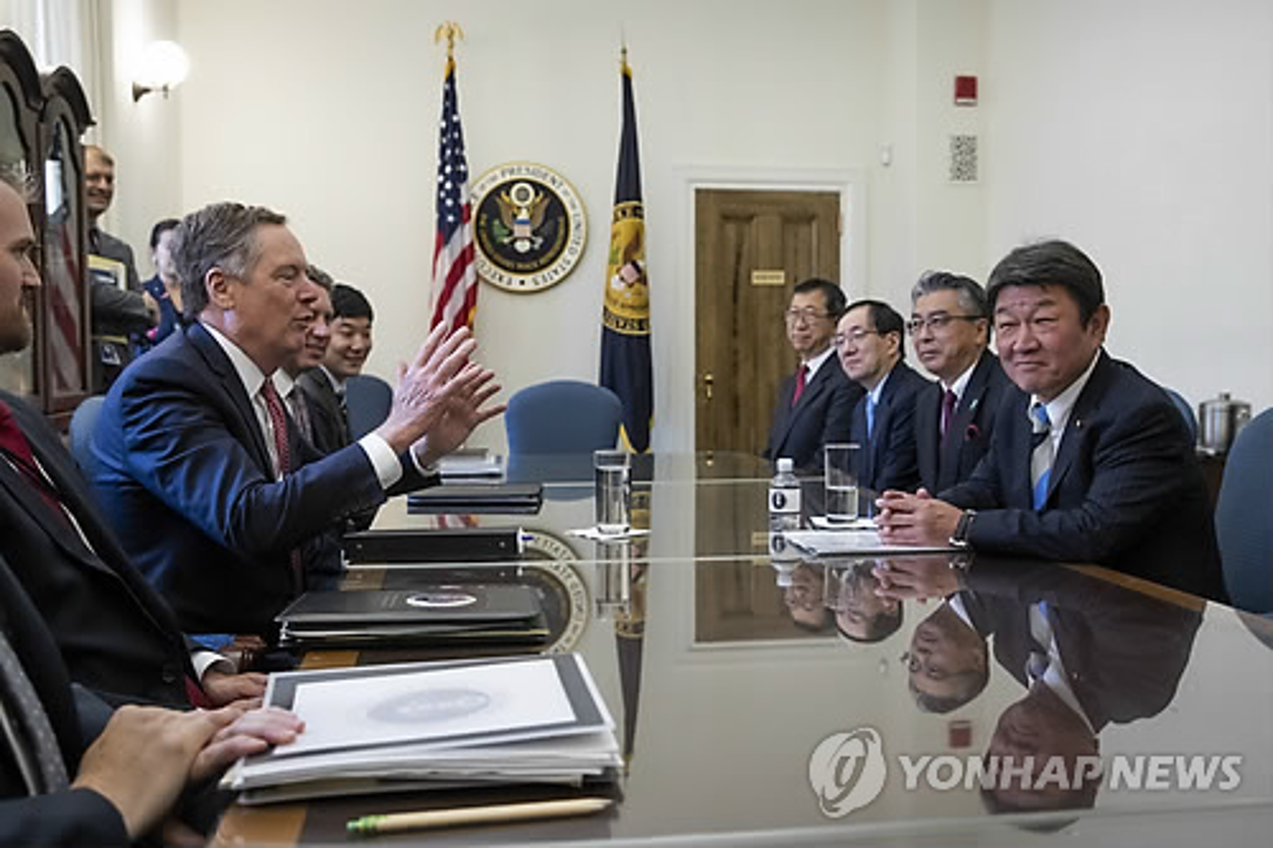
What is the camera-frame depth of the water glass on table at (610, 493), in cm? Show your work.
Opposite edges: (612, 450), (613, 535)
Real size across the line of sight: about 17.9 cm
Size in the image = sqrt((613 - 612)^2 + (535 - 450)^2) = 85 px
Focal length: about 1110 px
Depth = focal length * real size / size in the image = 1110 * 17.9 / 85 = 233.8 cm
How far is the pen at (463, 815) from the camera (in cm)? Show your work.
Opposite edges: (346, 827), (611, 805)
Real size across the line of sight: about 20.0 cm
Size in the image = sqrt((611 - 346)^2 + (827 - 805)^2) = 266 px
Depth = focal length * real size / size in the image = 1110 * 20.0 / 266 = 83.5 cm
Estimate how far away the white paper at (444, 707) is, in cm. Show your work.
Opposite edges: (276, 750), (576, 716)
Real size across the line of sight: about 27.2 cm
Size in the image = sqrt((576 - 276)^2 + (750 - 716)^2) = 302 px
Depth = focal length * real size / size in the image = 1110 * 27.2 / 302 = 100.0 cm
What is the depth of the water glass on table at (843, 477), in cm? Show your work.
Opposite edges: (840, 442), (841, 522)
Real size across the line of sight: about 16.6 cm
Size in the image = sqrt((841 - 840)^2 + (522 - 442)^2) = 80 px
Depth = focal length * real size / size in the image = 1110 * 16.6 / 80 = 230.3 cm
